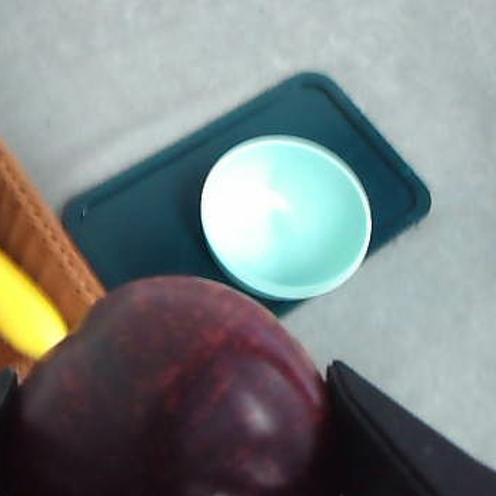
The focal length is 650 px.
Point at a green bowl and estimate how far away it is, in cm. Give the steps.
Location: (286, 217)
Edge pixels: (286, 135), (286, 300)
Span in the image = 300 - 135 = 165 px
Actual span ≈ 12.3 cm
Depth = focal length * actual span / span in the image = 650 * 12.3 / 165 = 48.5 cm
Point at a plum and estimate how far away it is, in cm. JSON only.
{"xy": [175, 425], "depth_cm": 9.3}
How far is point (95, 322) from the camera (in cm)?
11.1
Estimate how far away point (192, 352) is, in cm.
10.0
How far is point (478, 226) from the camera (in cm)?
53.2
